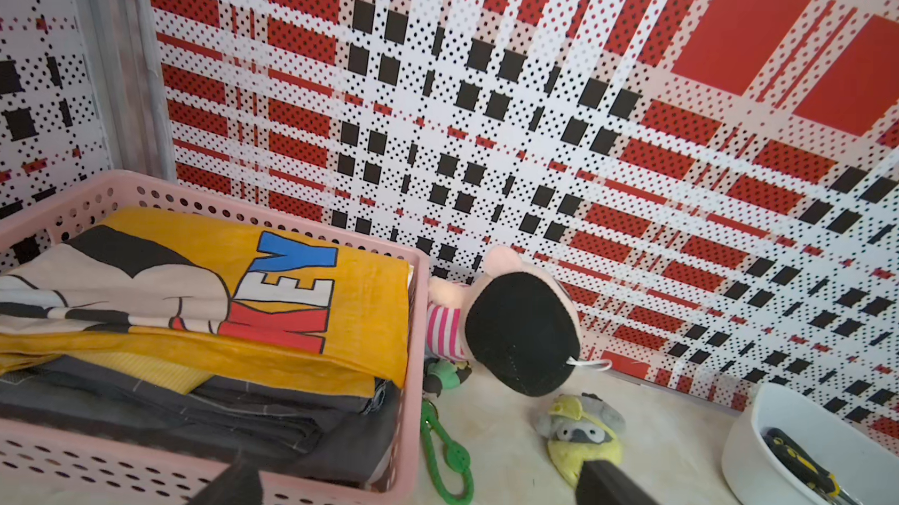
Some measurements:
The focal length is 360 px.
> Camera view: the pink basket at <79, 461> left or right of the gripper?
Left
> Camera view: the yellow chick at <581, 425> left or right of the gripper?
Right
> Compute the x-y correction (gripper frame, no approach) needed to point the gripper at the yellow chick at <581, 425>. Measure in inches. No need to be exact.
Right 6 in and down 7 in
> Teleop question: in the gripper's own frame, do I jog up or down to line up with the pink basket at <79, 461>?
Down
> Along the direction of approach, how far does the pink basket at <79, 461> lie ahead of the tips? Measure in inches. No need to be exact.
3 in
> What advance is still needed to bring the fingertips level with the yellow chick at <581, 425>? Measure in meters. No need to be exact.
0.17 m
